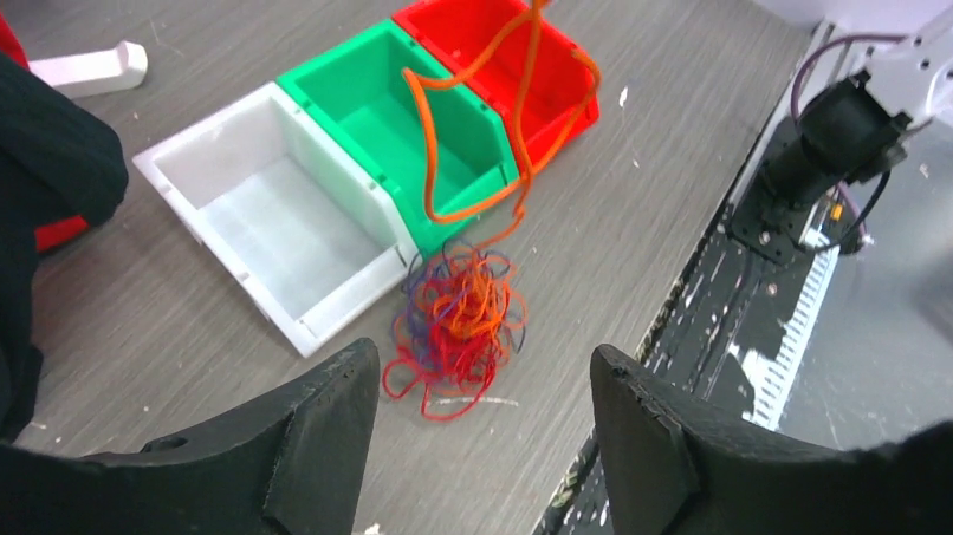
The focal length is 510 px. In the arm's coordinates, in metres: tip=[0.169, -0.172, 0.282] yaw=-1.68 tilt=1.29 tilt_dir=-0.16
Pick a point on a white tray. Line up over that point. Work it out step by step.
White tray: at (272, 197)
Spot straight below the gripper: (426, 449)
Error right in the image ≈ -0.146 m
Error up in the image ≈ 0.209 m
Image right, in the arm's axes = (cos(yaw), sin(yaw)) = (cos(-1.68), sin(-1.68)) = (-0.109, -0.994)
Image up, in the arm's axes = (-sin(yaw), cos(yaw)) = (0.994, -0.109)
Move = error right · image right + error up · image up = -0.146 · (-0.109, -0.994) + 0.209 · (0.994, -0.109) = (0.224, 0.122) m
Target = tip + move = (0.169, -0.172) + (0.224, 0.122) = (0.393, -0.050) m
Distance to move = √(0.224² + 0.122²) = 0.255 m
Lined up before the move (within 0.02 m)? 0.255 ≥ 0.02, so no
